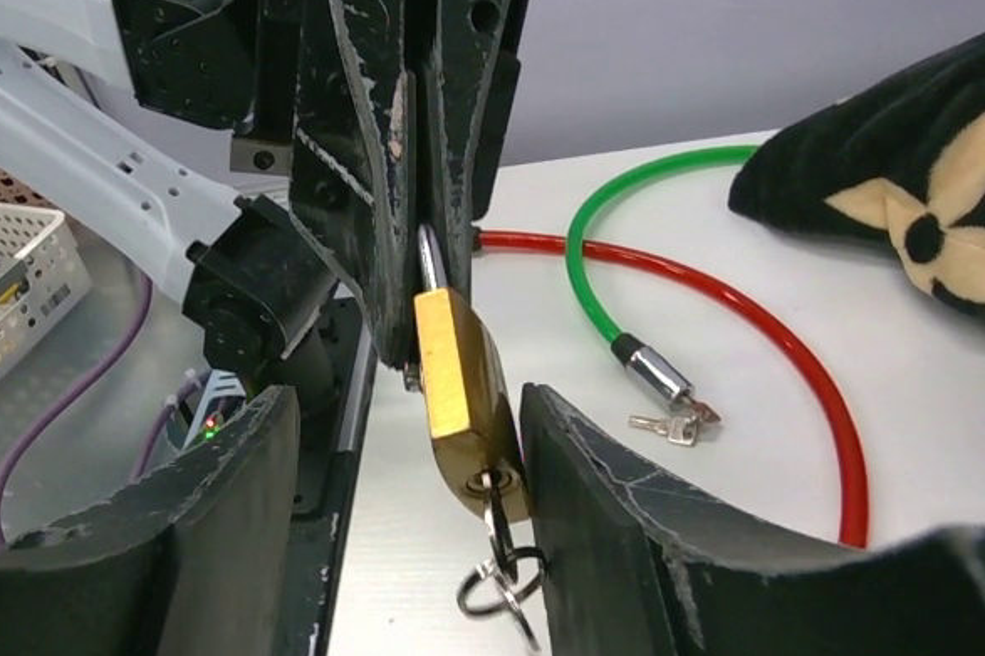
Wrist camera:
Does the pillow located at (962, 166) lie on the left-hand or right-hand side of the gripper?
Right
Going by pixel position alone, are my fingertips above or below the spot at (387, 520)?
Above
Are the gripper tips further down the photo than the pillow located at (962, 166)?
Yes
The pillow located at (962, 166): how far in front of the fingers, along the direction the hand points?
24.6cm
